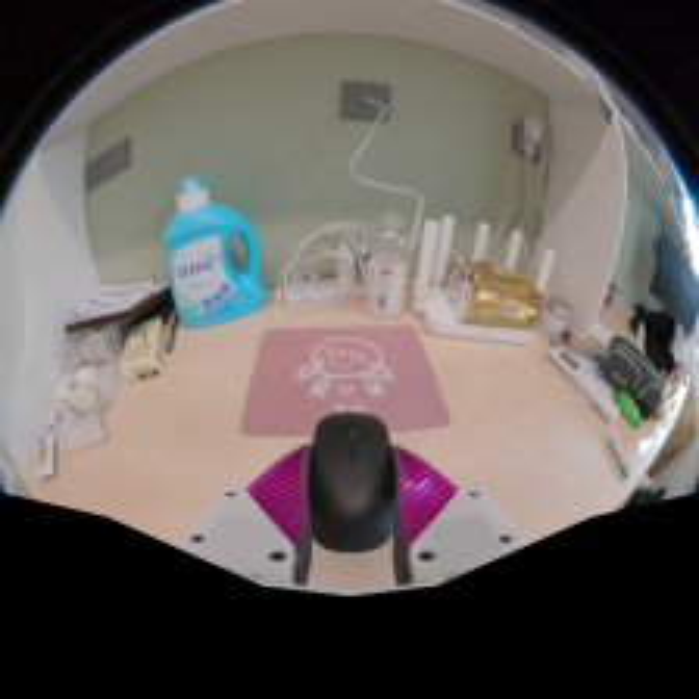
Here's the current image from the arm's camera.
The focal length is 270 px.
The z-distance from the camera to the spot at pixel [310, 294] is 0.521 m.
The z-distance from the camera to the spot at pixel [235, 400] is 0.337 m.
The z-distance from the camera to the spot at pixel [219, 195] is 0.429 m.
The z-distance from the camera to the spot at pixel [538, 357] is 0.418 m.
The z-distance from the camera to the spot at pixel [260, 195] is 0.446 m.
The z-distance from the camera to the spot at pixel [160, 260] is 0.490 m.
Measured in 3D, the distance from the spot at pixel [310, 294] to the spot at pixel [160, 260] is 0.372 m.
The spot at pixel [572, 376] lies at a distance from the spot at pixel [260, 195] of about 0.671 m.
